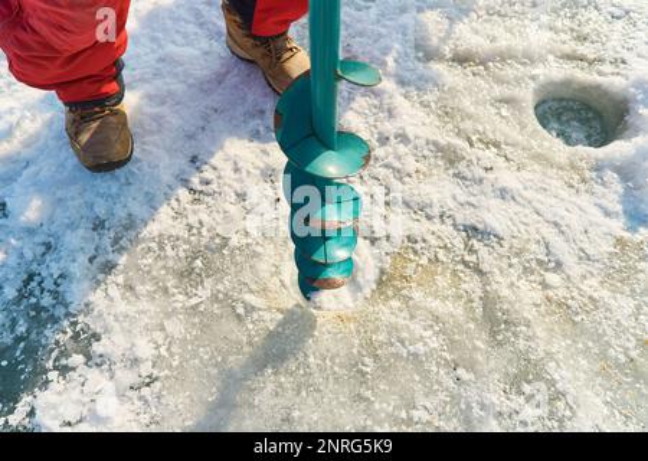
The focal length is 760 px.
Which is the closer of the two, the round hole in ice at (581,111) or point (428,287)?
point (428,287)
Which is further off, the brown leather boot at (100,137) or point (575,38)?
point (575,38)
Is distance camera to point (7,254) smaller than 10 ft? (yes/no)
yes
